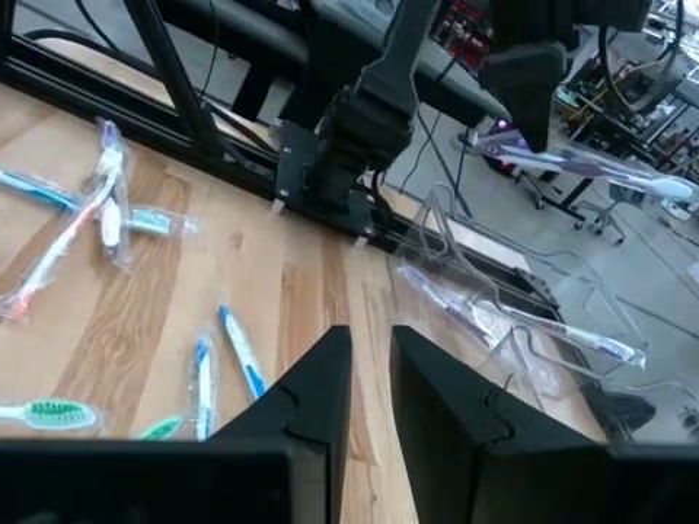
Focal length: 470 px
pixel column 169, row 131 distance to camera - 0.491 meters
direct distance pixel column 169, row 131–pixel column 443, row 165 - 3.799 meters
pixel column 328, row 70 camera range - 0.830 meters
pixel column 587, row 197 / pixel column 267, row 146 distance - 5.456 meters
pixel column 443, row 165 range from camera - 4.095 meters
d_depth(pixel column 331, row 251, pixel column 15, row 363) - 0.268 meters
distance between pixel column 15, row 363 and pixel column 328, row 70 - 0.712 meters
